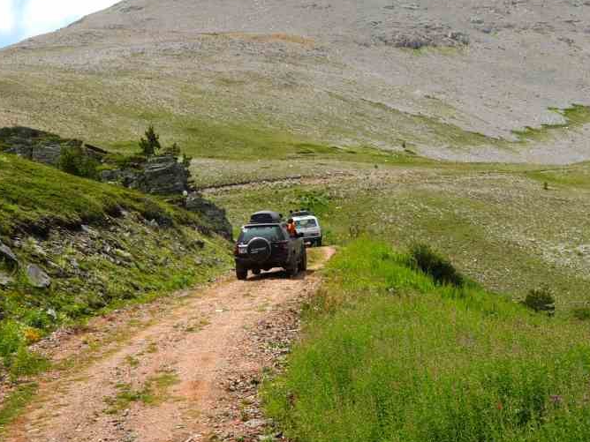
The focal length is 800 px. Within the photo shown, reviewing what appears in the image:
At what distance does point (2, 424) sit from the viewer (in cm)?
1079

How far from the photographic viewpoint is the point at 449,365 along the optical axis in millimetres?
9606

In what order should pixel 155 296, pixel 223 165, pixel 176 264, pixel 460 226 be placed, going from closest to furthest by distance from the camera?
pixel 155 296 → pixel 176 264 → pixel 460 226 → pixel 223 165

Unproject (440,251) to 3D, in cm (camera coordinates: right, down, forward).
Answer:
(702, 150, 3840)

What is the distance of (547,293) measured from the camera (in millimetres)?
31670

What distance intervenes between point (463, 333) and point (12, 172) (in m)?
20.2

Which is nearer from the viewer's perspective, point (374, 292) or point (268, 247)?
point (374, 292)

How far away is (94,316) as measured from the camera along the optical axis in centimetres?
1894

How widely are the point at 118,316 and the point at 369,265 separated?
421 inches

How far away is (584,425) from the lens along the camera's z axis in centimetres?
670

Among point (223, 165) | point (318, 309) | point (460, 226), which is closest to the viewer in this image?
point (318, 309)

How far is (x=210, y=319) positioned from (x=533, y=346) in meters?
9.17

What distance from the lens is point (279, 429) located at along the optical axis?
10.4 meters

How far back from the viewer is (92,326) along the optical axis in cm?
1771

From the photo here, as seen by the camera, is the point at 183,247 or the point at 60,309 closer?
the point at 60,309

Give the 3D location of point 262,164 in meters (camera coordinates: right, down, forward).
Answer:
(-2.79, -4.96, 70.73)

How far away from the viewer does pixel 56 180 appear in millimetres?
30133

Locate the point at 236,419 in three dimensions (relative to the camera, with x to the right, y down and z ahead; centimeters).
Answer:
(-79, 272, 1101)

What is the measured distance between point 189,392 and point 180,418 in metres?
1.30

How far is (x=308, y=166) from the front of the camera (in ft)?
228

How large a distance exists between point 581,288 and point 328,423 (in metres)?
26.8

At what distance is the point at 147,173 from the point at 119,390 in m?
31.5
